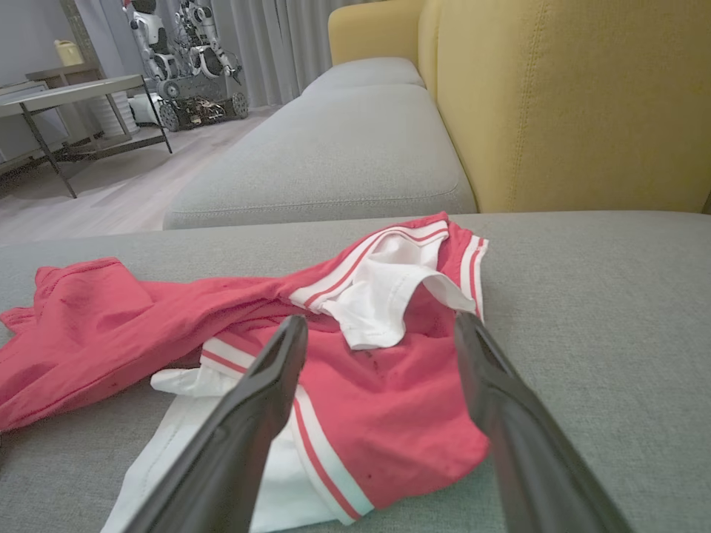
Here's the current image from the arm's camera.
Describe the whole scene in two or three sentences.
A crumpled red and white garment with striped trim lies on a grey sofa seat, with two dark gripper fingers in front of it. The sofa has a yellow back, and its seat stretches away toward grey curtains. In the background on the left are a table with thin dark legs and a wheeled robot with white and black arms.

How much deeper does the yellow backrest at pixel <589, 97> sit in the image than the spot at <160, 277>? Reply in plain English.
The yellow backrest at pixel <589, 97> is farther from the camera than the spot at <160, 277> by 6.9 cm.

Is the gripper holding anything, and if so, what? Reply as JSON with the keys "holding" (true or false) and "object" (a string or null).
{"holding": false, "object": null}

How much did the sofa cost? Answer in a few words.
The photo can't show that.

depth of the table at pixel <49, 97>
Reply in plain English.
The range from the camera to the table at pixel <49, 97> is 178.0 cm.

